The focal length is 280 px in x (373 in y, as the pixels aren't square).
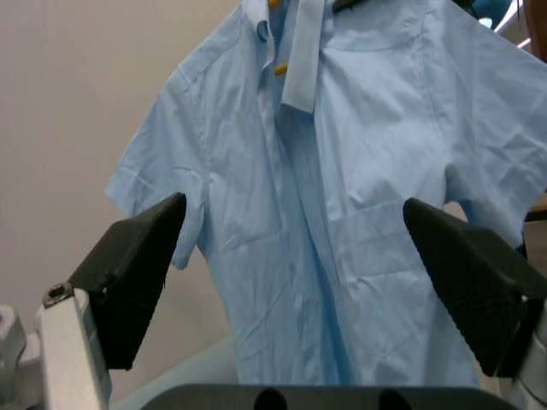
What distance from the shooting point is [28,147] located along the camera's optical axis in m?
0.510

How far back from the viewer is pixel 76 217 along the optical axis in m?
0.548

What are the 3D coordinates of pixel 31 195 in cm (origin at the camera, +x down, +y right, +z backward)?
(-1.5, -43.6, -50.1)

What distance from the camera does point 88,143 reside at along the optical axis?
0.587 m

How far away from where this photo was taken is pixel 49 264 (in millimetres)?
505

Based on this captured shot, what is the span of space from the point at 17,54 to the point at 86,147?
6.37 inches

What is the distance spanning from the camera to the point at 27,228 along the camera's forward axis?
491 mm

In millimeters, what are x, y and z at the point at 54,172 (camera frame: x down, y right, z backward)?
(-50, -419, -533)

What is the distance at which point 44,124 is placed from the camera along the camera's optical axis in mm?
532

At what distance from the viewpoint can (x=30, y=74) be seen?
0.529 metres

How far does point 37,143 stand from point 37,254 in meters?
0.156

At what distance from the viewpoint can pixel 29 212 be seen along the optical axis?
49.6cm

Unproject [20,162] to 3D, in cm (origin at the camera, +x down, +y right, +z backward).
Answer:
(-5.9, -45.1, -49.8)

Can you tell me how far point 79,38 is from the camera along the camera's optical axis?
23.75 inches
